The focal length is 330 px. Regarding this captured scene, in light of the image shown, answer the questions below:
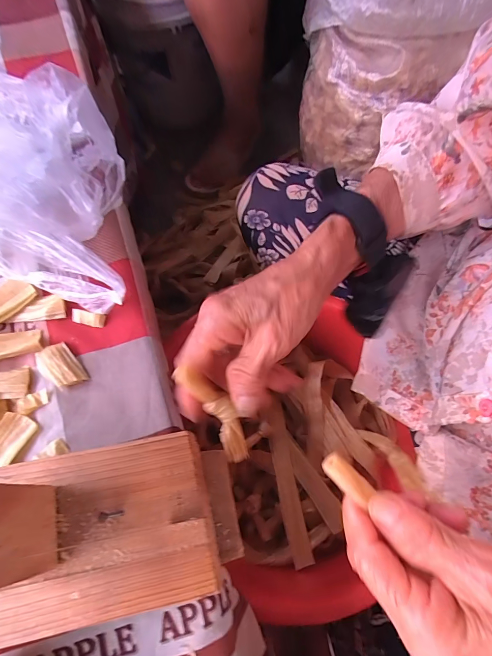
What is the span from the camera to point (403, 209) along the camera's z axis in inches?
9.49

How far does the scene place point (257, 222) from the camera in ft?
1.255

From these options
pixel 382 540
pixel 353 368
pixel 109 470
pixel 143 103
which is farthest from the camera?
pixel 143 103

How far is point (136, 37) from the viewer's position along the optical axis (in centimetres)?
78.7

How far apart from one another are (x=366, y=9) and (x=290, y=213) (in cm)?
37.4

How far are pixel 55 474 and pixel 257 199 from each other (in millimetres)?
313

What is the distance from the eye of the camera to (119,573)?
16.4 cm

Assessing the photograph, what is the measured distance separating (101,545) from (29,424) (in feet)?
0.379

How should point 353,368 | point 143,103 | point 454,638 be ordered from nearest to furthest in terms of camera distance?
point 454,638, point 353,368, point 143,103

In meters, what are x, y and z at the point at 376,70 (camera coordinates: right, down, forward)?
(0.199, -0.376, 0.531)

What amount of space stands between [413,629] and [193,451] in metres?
0.136

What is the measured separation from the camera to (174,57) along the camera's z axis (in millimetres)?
806

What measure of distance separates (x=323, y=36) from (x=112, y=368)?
0.624 meters

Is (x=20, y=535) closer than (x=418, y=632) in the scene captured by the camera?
No

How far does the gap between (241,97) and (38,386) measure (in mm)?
806

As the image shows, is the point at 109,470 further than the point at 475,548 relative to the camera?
Yes

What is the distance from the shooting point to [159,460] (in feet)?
0.623

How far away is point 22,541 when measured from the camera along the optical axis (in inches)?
5.93

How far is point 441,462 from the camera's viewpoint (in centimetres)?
27.5

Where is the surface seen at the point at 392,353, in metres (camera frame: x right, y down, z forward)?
(0.150, 0.028, 0.325)

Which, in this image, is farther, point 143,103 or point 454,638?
point 143,103

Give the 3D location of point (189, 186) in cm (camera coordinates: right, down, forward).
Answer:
(-12.7, -32.3, 84.7)

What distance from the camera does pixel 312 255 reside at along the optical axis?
0.697 ft
